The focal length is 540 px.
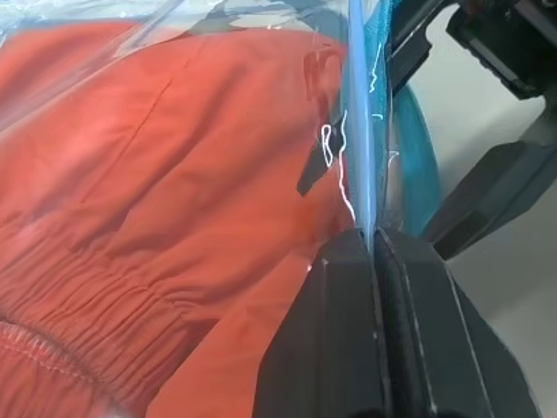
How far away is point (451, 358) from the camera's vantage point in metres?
0.061

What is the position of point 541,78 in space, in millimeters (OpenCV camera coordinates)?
(79, -40, 154)

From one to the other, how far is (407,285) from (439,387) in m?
0.016

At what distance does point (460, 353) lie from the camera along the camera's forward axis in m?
0.062

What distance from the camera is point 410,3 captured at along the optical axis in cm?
14.3

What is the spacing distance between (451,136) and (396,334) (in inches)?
6.39

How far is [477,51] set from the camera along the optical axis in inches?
6.34

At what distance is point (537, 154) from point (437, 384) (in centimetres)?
9.9

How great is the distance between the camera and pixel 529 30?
5.77 inches

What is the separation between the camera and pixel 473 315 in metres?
0.067

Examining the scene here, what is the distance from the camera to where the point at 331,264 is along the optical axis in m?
0.076

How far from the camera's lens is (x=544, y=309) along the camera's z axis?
179 mm

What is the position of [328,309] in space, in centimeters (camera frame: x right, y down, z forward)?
(0.6, 1.3, 6.8)

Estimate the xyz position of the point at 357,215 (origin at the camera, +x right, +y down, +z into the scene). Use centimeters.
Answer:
(1.4, 0.1, 9.7)

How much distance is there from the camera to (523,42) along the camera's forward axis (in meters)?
0.151
